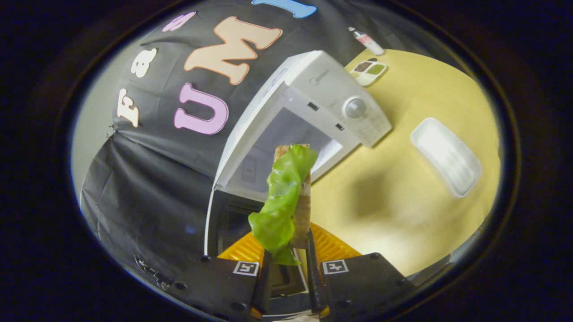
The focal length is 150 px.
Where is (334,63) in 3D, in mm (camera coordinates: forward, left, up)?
(145, -69, 164)

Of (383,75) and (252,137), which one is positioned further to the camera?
(383,75)

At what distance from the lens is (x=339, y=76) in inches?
6.38

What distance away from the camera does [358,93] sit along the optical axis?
185 millimetres

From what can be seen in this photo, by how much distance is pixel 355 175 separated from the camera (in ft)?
1.03

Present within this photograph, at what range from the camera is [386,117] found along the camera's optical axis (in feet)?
0.74

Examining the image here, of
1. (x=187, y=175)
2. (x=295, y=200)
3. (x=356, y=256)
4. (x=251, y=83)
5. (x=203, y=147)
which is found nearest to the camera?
(x=356, y=256)

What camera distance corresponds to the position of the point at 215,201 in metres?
0.31

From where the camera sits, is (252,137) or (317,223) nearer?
(252,137)

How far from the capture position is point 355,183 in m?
0.31

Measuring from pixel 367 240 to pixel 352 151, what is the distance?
0.829ft

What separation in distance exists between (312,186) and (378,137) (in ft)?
0.80

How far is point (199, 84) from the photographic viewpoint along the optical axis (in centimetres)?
45.5

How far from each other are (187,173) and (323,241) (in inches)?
43.51

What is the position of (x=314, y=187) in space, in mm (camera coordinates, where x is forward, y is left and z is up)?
(413, -85, -75)

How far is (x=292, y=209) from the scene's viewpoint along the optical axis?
0.325ft

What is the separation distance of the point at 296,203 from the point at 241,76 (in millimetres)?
626

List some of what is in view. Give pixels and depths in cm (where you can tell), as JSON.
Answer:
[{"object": "microwave", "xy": [313, 96], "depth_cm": 18.9}, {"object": "table", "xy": [403, 201], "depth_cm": 19.5}, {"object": "small palette-like dish", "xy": [367, 71], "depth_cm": 34.9}, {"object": "food", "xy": [286, 197], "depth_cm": 10.2}, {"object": "white tray", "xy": [445, 156]}, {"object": "bottle", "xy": [366, 41]}]
